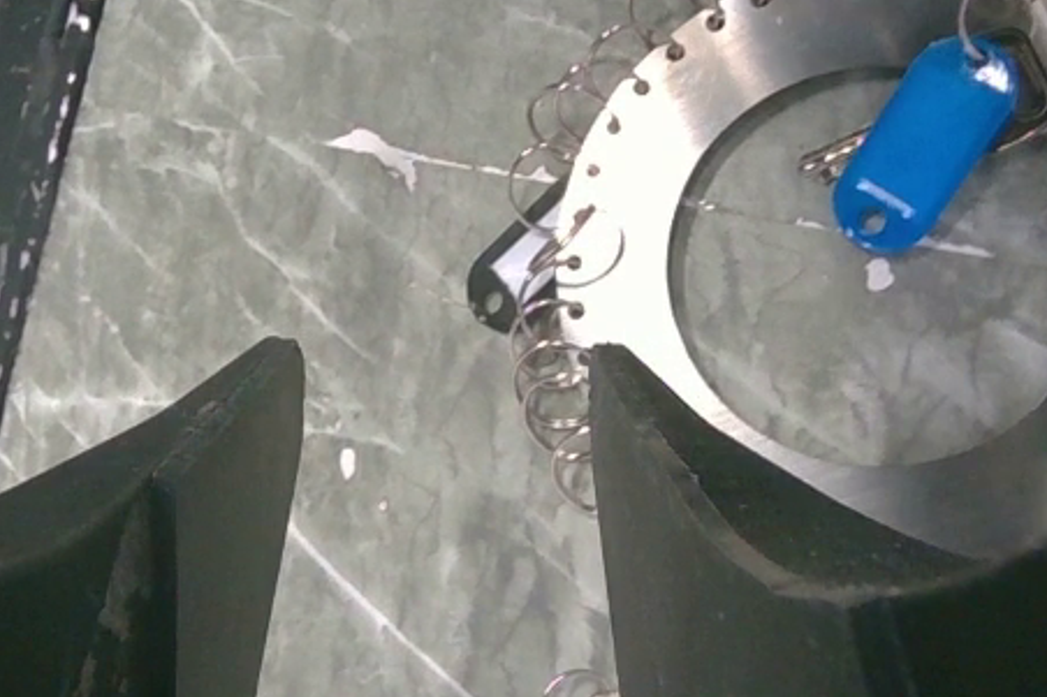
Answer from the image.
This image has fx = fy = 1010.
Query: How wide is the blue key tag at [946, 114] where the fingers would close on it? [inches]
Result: 0.8 in.
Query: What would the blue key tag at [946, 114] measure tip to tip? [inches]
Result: 1.9 in.
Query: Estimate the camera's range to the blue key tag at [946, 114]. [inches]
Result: 8.2 in.
